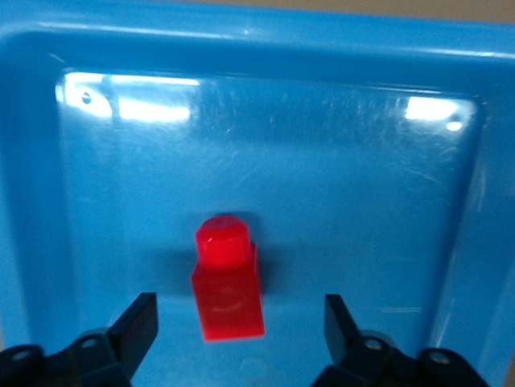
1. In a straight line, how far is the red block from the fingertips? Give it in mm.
28
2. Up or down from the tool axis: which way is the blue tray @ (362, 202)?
up
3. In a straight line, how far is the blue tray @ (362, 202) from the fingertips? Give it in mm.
89
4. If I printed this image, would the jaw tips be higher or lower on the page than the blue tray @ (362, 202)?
lower
